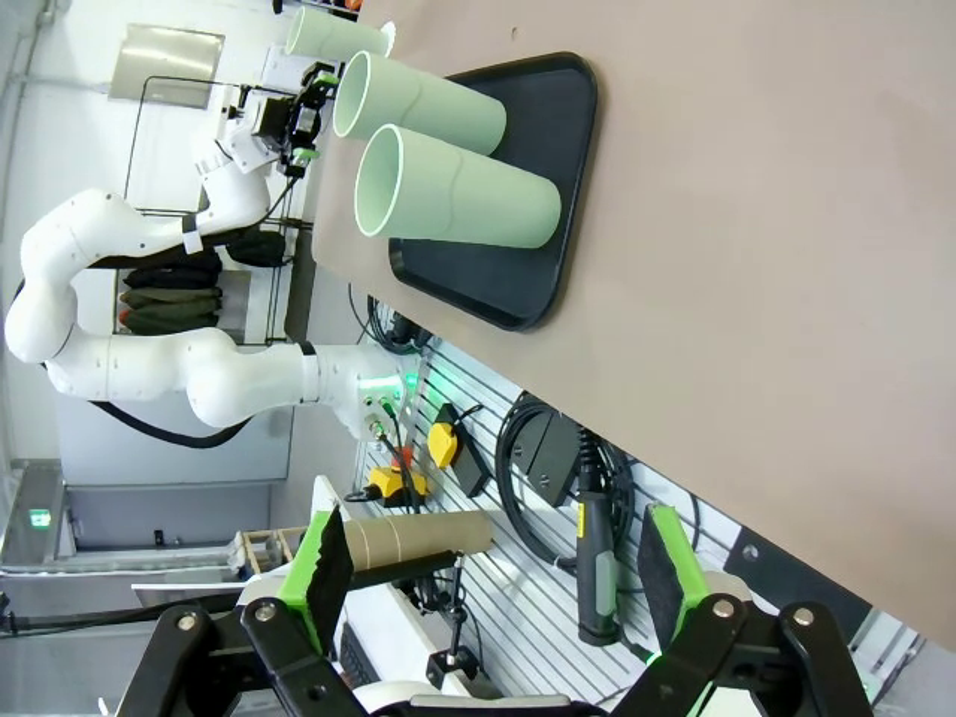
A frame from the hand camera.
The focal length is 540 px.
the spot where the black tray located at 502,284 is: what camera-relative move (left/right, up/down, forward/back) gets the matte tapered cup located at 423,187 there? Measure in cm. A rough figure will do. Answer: 6cm to the right, 4cm down, 16cm forward
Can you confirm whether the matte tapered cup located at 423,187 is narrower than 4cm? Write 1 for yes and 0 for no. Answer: 0
